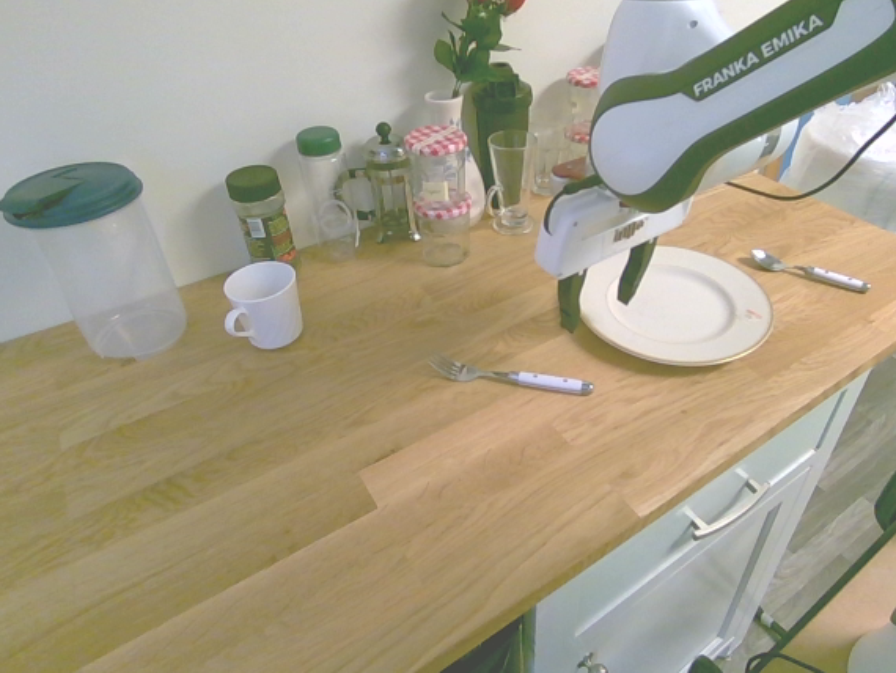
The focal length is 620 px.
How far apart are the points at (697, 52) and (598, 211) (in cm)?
16.0
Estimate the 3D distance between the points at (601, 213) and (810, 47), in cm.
26.6
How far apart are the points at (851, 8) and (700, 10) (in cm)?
17.8
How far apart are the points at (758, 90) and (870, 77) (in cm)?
5.7
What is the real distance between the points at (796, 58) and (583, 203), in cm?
25.1
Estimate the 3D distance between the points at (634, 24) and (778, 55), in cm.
17.5
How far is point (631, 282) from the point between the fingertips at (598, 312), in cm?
5.1
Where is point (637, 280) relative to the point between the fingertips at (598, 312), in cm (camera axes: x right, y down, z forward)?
4.4, -3.7, -0.7
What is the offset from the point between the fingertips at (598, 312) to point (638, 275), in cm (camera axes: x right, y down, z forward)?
4.5, -4.2, -1.1
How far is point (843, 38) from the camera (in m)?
0.323
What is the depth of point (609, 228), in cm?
60.7
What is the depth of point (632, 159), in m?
0.425
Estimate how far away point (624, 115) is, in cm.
42.3
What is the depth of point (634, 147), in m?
0.421
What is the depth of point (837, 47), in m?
0.326
